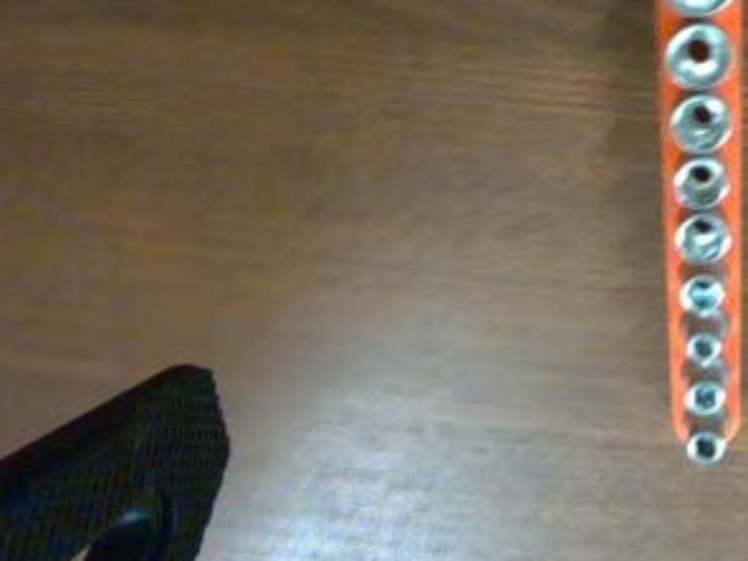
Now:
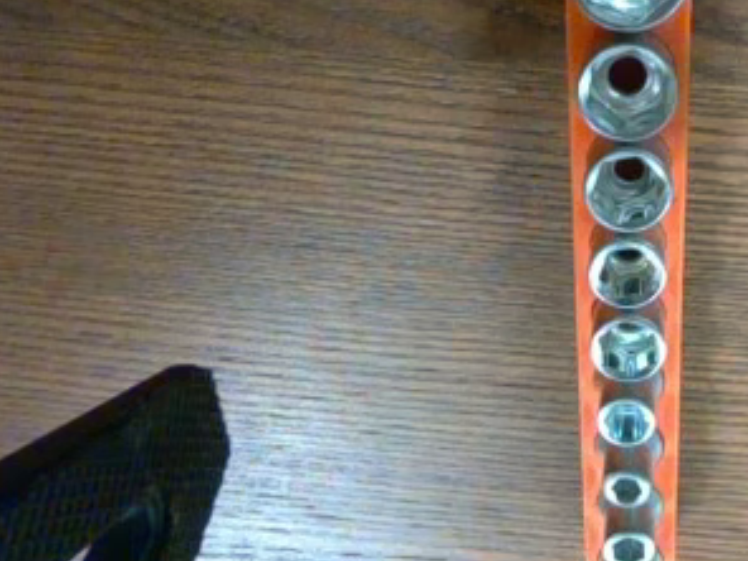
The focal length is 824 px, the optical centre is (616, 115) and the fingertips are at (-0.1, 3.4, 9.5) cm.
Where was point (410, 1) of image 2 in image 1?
[550, 10]
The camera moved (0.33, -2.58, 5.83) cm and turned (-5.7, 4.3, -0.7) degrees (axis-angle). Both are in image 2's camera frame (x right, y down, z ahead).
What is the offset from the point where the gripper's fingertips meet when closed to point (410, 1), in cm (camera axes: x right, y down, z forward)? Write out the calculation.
In image 1: (550, 10)
Lens distortion: small
Without the rotation = (550, 10) rotated by (5.7, -4.3, 0.7) degrees = (487, -77)
Parallax in y = -77 - 1 = -78 px
Pixels from centre = -77 - 115 = -192 px
Depth = (focal length · move down - pixels from centre · move ahead) / parallax = (824 · (-2.58) - (-192) · 5.83) / (-78) = (-2125.92 - (-1119.36)) / (-78) = -1006.56 / (-78) = 12.9 cm
Right of the camera = (x - centre x) · depth / focal length = (410 - 616) · 12.9 / 824 = -3.2 cm
Down from the camera = (y - centre y) · depth / focal length = (1 - 115) · 12.9 / 824 = -1.8 cm
Offset = (right, down, depth) - fingertips = (-3.2, -1.8, 12.9) - (-0.1, 3.4, 9.5) = (-3.1, -5.2, 3.4) cm
Would the fingertips close on that exact spot? no
